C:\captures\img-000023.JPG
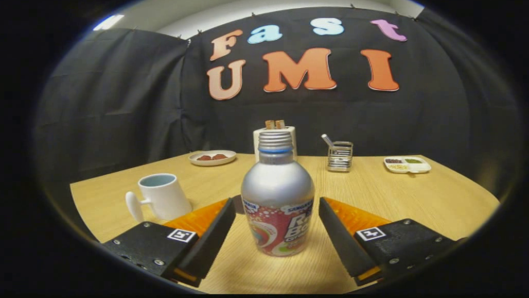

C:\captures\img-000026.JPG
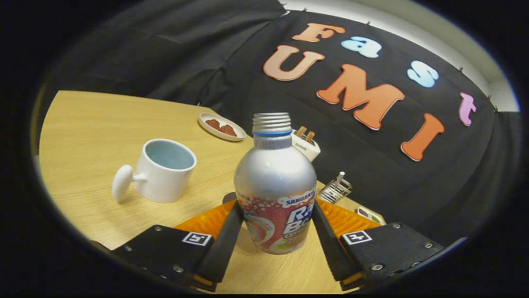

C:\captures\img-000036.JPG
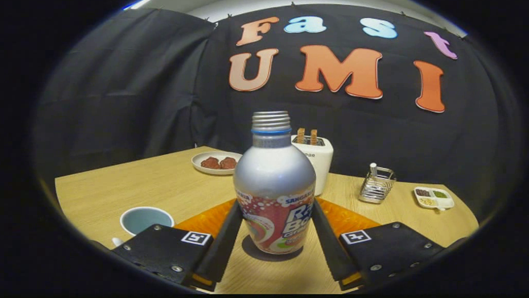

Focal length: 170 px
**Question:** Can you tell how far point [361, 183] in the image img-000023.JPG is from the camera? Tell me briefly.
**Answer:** About 0.401 m.

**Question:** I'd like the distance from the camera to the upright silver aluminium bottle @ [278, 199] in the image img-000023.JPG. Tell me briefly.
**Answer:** The depth is 0.135 m.

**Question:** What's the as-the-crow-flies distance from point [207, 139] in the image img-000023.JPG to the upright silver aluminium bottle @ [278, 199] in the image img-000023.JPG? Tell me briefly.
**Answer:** ~1.018 m

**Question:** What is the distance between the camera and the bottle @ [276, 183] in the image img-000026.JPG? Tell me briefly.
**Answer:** About 0.104 m.

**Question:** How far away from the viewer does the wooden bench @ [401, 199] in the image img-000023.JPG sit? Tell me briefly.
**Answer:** Estimated at 0.273 m.

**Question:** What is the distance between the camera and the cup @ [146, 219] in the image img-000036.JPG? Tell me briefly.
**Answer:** It's 0.195 m away.

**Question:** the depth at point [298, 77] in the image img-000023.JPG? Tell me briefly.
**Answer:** 0.768 m, roughly.

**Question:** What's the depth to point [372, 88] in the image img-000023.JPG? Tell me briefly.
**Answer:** About 0.643 m from the camera.

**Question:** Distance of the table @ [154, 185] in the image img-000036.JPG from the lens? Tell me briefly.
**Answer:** It's about 0.397 m away.

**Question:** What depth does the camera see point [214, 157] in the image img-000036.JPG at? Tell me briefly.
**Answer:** Estimated at 0.702 m.

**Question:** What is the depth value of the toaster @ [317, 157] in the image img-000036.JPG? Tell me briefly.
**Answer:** Close to 0.397 m.

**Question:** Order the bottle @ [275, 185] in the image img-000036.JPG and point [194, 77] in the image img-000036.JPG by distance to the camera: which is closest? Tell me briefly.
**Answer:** The bottle @ [275, 185] in the image img-000036.JPG is closer to the camera.

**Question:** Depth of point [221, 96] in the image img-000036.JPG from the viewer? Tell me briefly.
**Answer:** Around 0.886 m.

